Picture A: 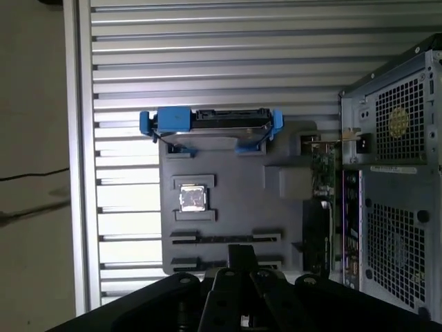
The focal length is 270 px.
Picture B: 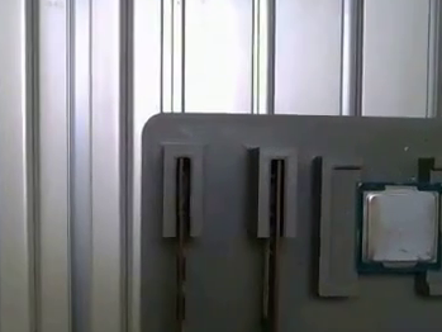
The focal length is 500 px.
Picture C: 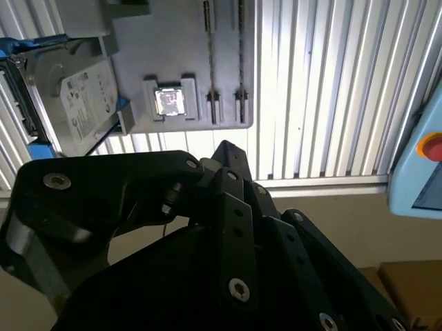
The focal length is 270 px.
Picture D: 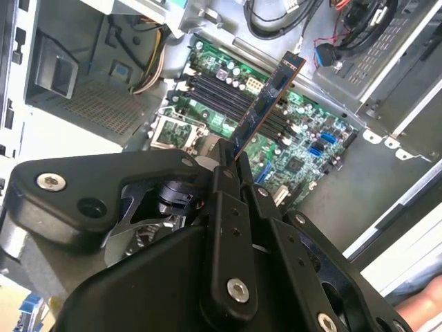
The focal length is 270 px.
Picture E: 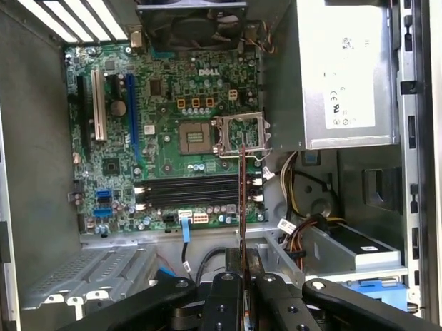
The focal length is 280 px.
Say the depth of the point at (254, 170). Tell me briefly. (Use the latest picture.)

About 37.4 centimetres.

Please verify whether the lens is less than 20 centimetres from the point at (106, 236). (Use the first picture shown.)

Nope.

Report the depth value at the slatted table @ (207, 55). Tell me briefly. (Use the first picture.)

About 37.6 centimetres from the camera.

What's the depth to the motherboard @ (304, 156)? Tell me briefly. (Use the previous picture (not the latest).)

The motherboard @ (304, 156) sits about 38.7 centimetres away.

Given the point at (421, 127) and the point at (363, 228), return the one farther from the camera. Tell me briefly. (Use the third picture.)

It would be the point at (363, 228).

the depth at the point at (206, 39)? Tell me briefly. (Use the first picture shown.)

About 37.6 centimetres.

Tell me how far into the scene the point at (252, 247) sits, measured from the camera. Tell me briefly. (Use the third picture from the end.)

Its depth is about 7.9 centimetres.

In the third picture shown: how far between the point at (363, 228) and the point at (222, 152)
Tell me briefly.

About 44.6 centimetres, straight-line.

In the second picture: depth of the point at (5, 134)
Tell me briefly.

About 20.8 centimetres from the camera.

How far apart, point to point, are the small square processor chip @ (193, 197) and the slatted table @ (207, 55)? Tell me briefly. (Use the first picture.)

Straight line: 19.5 centimetres.

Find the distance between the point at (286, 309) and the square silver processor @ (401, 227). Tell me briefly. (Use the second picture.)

Straight line: 5.8 centimetres.

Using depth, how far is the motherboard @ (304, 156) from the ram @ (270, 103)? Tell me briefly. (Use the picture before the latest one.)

The distance is about 26.4 centimetres.

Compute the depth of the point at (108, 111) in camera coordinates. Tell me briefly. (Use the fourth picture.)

Depth: 27.2 centimetres.

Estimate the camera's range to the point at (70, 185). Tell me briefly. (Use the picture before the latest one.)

Around 7.1 centimetres.

